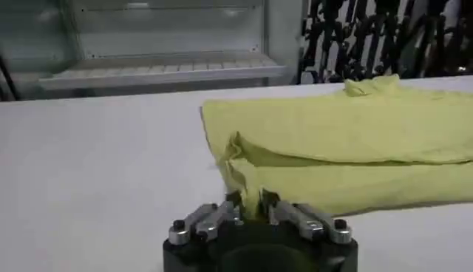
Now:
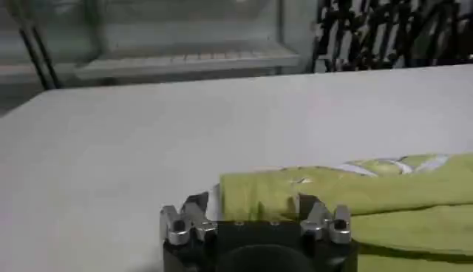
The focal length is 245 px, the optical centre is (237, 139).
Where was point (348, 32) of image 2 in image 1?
[335, 43]
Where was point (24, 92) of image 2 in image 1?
out of view
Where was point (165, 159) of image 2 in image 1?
[99, 196]
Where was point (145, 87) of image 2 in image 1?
[104, 100]
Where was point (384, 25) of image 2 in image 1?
[371, 36]
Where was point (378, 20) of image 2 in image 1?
[365, 31]
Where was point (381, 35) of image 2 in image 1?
[369, 46]
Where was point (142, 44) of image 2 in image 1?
[120, 54]
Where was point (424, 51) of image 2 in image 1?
[412, 63]
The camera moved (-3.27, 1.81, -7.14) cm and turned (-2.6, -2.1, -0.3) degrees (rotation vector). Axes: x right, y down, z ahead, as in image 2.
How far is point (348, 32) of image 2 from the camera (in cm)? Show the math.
In image 1: (335, 43)
Lens distortion: small
With the camera's turn undone = (335, 43) rotated by (2.6, 2.1, 0.3) degrees = (348, 29)
Shift in y = 29 - 32 = -3 px, too small to triangulate
Depth by eye ≈ 105.8 cm
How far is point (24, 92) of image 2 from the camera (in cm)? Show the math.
In image 1: out of view, so can't triangulate
Depth by eye ≈ 126.4 cm
